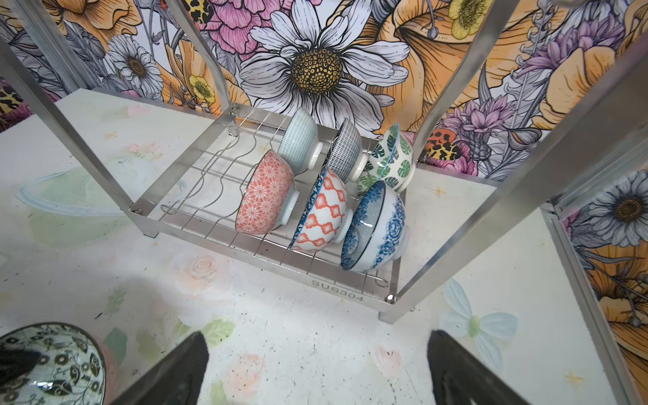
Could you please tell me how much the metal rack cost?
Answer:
I'm sorry, but I can't tell the rack's price from a photo.
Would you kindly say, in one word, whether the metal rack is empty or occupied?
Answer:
Occupied
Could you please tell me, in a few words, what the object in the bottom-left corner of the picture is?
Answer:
A bowl with a leafy pattern
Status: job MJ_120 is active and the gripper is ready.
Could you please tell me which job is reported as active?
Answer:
The active job is MJ_120.
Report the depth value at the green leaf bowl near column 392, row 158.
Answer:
About 311 millimeters
